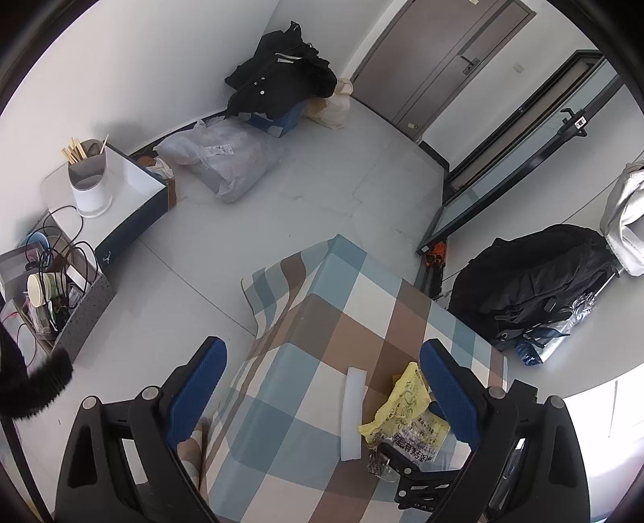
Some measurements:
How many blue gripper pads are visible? Two
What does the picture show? A wide-angle view of a gripper with two blue-padded fingers over a checked cloth holding a yellow wrapper and a white strip, in a room with bags, boxes and a door.
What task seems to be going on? The gripper seems to be picking up or placing a crumpled yellow wrapper on a checked cloth.
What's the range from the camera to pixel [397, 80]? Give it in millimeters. 1631
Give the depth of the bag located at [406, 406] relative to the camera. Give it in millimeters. 238
